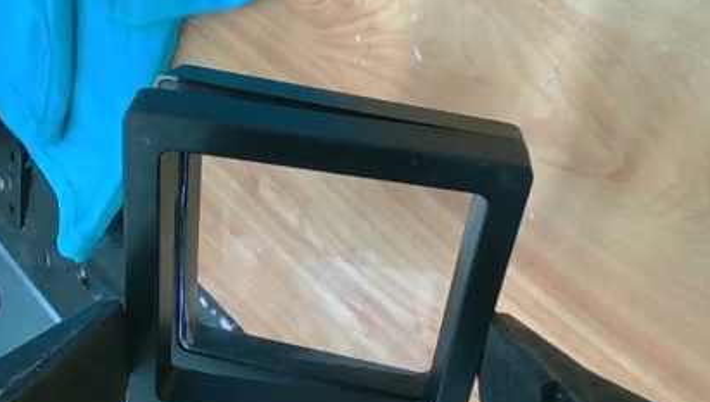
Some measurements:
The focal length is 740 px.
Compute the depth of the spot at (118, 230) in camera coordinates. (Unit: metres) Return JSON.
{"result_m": 0.393}
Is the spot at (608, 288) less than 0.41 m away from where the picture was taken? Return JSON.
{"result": true}
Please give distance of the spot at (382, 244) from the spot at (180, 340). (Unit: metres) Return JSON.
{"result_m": 0.128}
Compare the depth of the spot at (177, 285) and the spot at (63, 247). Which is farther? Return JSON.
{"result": "spot at (63, 247)"}
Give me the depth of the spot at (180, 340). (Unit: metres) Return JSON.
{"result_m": 0.145}
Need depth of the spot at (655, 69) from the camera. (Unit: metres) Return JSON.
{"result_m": 0.186}
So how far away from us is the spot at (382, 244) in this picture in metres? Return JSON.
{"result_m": 0.264}
